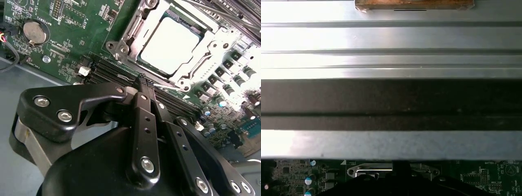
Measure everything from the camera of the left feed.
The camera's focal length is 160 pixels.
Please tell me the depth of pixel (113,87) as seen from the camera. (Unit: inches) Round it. The depth is 4 in.
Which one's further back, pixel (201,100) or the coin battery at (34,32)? Pixel (201,100) is deeper.
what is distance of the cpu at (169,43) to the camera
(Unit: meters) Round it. The cpu at (169,43) sits about 0.14 m away.
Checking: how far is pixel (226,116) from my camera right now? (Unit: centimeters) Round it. The depth is 20 cm.
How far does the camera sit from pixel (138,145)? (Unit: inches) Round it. Approximately 3 in.
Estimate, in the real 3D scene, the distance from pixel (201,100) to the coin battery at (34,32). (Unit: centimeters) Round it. About 19 cm apart.
